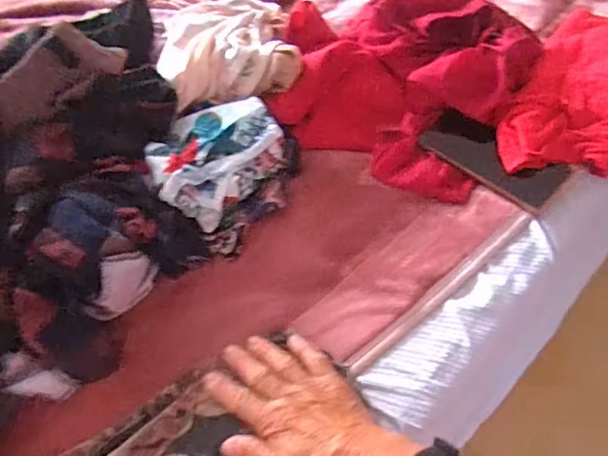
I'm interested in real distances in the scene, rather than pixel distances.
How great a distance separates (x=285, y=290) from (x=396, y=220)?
0.476 feet

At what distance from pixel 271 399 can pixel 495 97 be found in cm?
42.6

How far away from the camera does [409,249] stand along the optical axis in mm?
559

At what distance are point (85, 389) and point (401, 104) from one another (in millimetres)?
471

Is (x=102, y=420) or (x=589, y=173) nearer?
(x=102, y=420)

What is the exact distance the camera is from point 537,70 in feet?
2.11

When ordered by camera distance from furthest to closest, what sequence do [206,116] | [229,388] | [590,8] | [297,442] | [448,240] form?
1. [590,8]
2. [206,116]
3. [448,240]
4. [229,388]
5. [297,442]

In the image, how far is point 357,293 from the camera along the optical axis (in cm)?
53.9

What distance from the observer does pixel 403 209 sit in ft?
1.94

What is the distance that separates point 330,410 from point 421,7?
533 mm

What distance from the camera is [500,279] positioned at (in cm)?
53.5

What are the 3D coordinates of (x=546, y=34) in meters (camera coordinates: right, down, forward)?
(0.342, -0.273, 0.726)

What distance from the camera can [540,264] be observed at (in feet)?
1.78

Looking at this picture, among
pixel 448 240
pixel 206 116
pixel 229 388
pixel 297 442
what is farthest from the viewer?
pixel 206 116

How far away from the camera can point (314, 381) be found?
467 mm

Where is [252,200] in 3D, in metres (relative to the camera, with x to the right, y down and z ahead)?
(-0.057, -0.031, 0.598)

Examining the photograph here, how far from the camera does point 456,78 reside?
2.057ft

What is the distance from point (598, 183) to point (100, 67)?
0.58 meters

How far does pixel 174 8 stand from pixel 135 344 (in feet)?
1.65

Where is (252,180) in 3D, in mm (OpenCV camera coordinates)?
(-58, -54, 607)

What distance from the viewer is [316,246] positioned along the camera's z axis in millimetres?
575

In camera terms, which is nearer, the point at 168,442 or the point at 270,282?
the point at 168,442

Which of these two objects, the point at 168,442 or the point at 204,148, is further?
the point at 204,148
